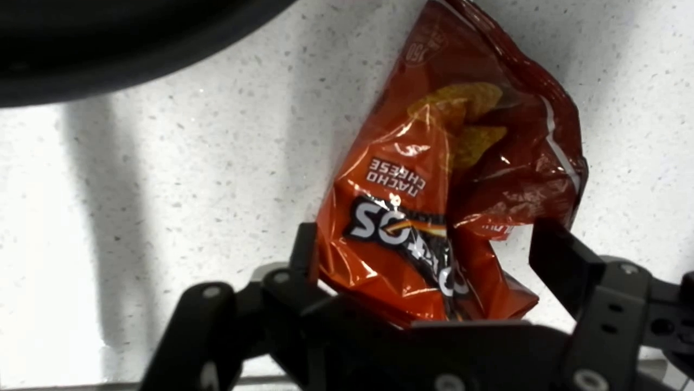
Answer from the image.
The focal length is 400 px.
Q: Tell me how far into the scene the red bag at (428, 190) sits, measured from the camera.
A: roughly 15.9 cm
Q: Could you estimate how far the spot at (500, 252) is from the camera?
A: roughly 24.7 cm
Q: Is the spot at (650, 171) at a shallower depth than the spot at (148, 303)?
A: no
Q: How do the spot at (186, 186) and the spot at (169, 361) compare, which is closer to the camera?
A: the spot at (169, 361)
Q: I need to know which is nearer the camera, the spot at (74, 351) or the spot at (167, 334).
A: the spot at (167, 334)
